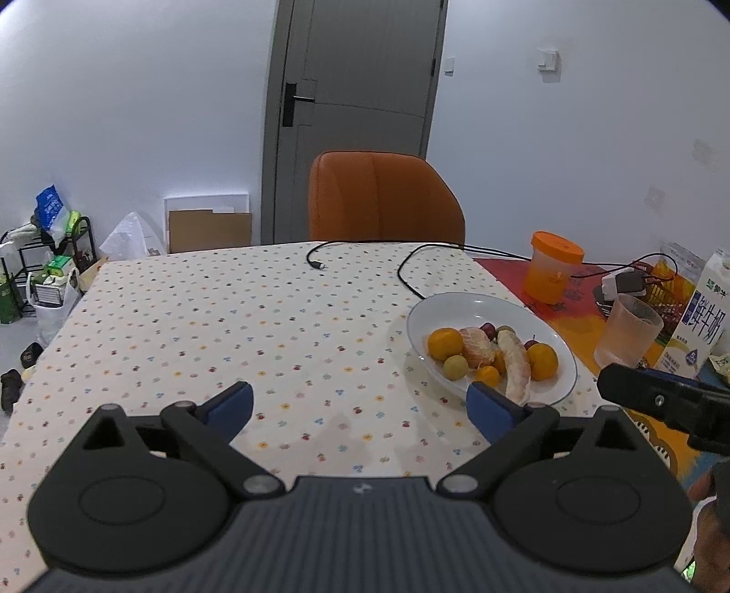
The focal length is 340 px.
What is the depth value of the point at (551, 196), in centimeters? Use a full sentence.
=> The depth of the point at (551, 196) is 98.1 cm.
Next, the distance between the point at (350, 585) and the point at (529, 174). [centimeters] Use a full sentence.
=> The distance of the point at (350, 585) from the point at (529, 174) is about 130.1 cm.
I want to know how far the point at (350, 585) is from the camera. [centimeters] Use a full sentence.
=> In this image, the depth of the point at (350, 585) is roughly 3.6 cm.
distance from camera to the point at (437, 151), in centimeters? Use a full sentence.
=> In camera coordinates, the point at (437, 151) has a depth of 162.6 cm.
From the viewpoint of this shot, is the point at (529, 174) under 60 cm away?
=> no
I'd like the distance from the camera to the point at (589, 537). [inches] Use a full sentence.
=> From the lens, the point at (589, 537) is about 1.5 in away.
